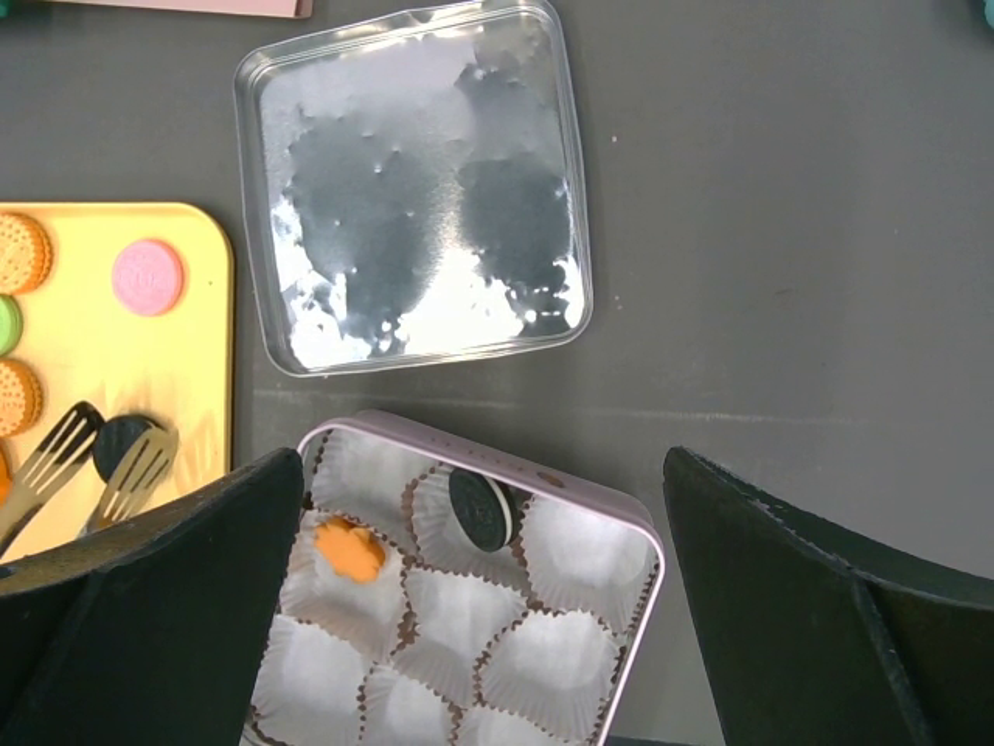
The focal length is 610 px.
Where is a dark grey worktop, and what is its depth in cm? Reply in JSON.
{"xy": [777, 232], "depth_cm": 31.0}
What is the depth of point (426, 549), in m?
0.314
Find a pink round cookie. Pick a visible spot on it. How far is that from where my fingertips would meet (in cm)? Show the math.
Where the fingertips would meet: pixel (481, 460), depth ≈ 14.9 cm
Pink round cookie: pixel (148, 275), depth ≈ 35.6 cm
Ahead = object depth - fingertip depth = 35.6 - 14.9 = 20.7 cm
Right of the fingertips ≈ -20.2 cm
Down from the fingertips ≈ -8.0 cm
Straight-line distance = √(ahead² + right² + down²) = √(20.7² + (-20.2)² + (-8.0)²) = 30.0 cm
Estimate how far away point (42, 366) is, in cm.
37.4
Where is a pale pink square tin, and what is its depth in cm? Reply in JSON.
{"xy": [656, 580], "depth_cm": 27.2}
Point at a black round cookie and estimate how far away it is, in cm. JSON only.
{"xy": [482, 507], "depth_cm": 30.5}
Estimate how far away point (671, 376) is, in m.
0.321
